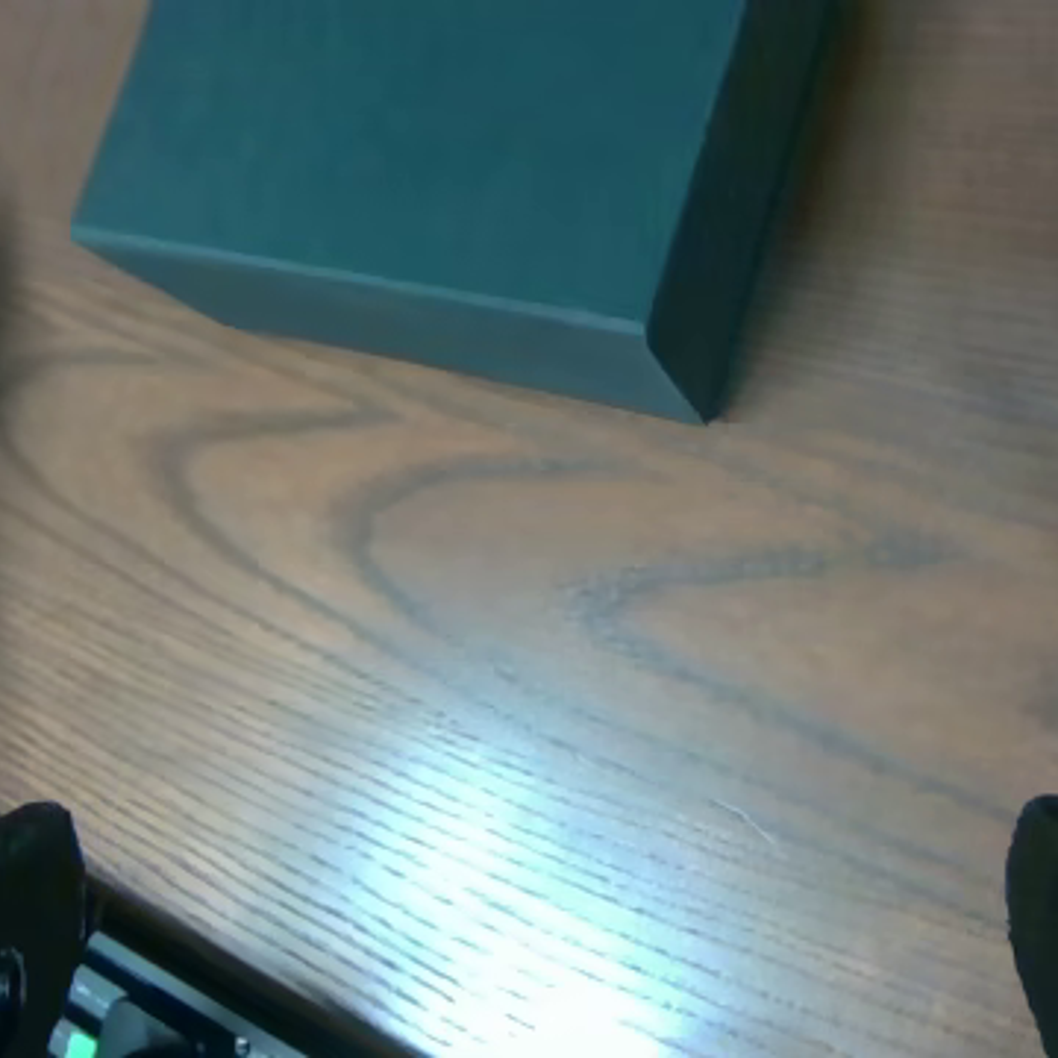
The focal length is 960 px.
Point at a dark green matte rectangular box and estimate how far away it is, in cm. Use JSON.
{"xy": [454, 186], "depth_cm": 24.8}
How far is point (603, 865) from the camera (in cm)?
29.2
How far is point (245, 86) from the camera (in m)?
0.282
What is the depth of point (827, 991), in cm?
26.3
